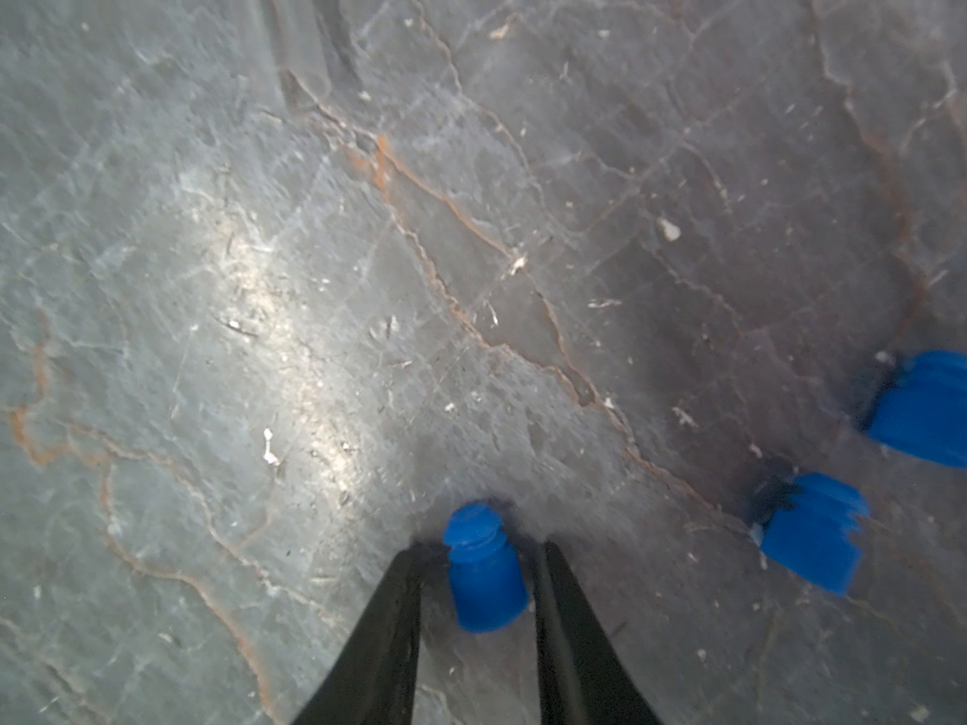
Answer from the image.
In the left-right direction, the blue stopper at x=484, y=577 is displaced from the claw by 0.2cm to the right.
To bring the jaws onto the blue stopper at x=484, y=577 vertically in the wrist view, the gripper should travel 0.6cm up.
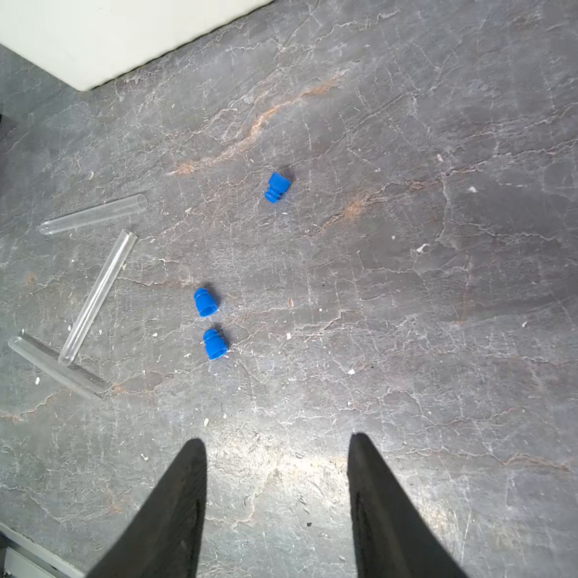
In the left-right direction, the cross tube at x=53, y=362 is displaced from the claw by 23.8cm to the left.
To bring the jaws onto the single stopper at x=277, y=187 vertically in the wrist view, the gripper should travel 3.4cm up.
